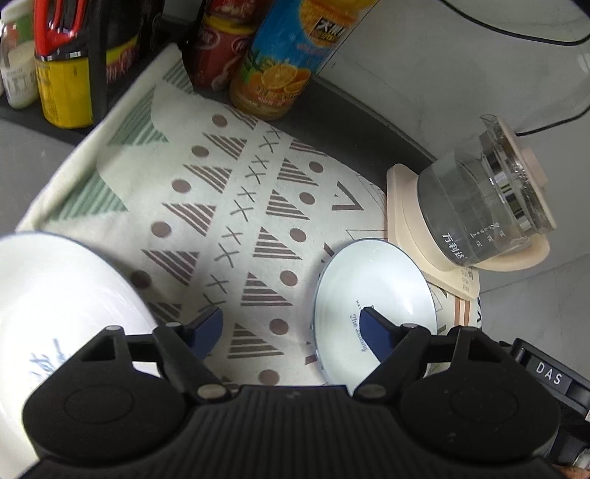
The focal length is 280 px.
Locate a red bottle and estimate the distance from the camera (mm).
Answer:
(218, 48), 223 mm

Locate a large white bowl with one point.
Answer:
(55,295)

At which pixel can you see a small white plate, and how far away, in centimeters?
(383, 291), 28.7 centimeters

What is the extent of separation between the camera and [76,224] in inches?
6.62

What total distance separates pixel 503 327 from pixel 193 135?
3.492 ft

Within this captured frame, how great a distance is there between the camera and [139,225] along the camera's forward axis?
196 millimetres

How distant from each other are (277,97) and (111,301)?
0.809 feet

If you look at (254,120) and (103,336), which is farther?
(254,120)

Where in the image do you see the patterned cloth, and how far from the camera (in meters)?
[236, 206], 0.242 meters

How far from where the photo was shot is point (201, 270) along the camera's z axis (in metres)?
0.209

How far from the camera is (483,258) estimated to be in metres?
0.275

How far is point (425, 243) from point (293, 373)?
210mm

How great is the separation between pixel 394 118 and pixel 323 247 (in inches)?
9.16

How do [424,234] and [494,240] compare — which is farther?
[424,234]

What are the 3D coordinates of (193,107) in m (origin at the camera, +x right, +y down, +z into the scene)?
(-0.105, -0.147, 0.253)

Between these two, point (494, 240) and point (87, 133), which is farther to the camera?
point (494, 240)

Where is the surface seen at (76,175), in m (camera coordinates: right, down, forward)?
(-0.166, -0.054, 0.158)

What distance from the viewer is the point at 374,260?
10.83 inches

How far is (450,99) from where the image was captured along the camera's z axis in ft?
0.958

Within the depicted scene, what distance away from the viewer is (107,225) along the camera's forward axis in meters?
0.182

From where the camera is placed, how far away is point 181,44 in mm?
216
